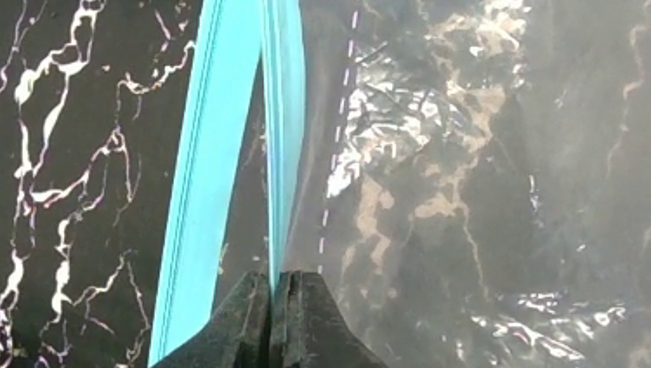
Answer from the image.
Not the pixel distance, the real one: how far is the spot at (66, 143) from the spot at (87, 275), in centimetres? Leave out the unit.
7.5
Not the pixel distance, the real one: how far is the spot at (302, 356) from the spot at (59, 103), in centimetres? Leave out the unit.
36.2
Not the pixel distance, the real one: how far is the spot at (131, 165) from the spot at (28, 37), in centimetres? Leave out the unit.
10.4
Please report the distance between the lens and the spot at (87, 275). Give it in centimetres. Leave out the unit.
41.3
